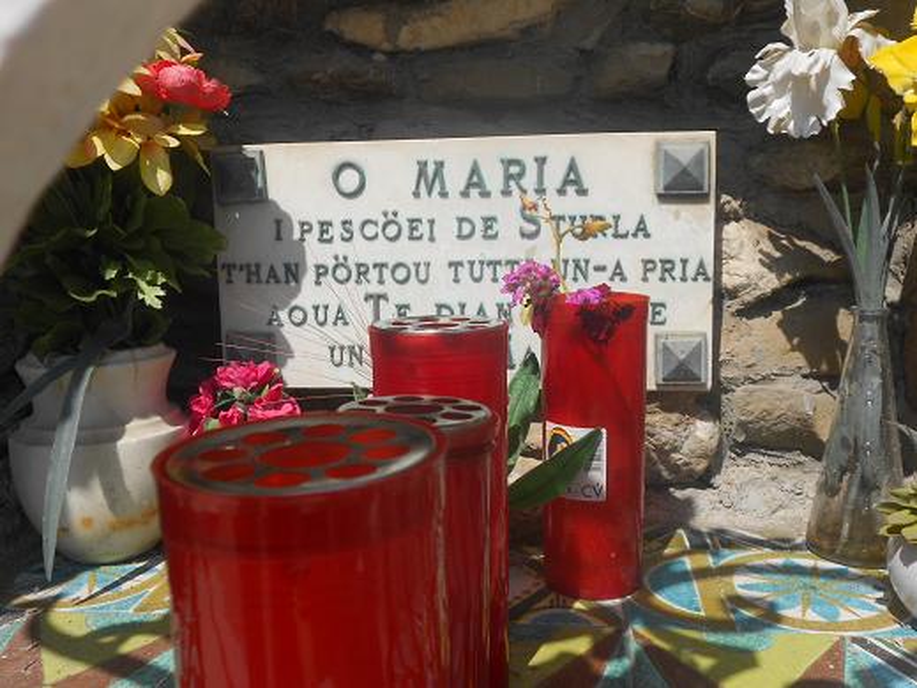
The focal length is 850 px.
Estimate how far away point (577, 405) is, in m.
0.563
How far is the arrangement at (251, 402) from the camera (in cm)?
59.5
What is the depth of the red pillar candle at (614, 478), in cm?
59.9
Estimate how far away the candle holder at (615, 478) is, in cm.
59.9
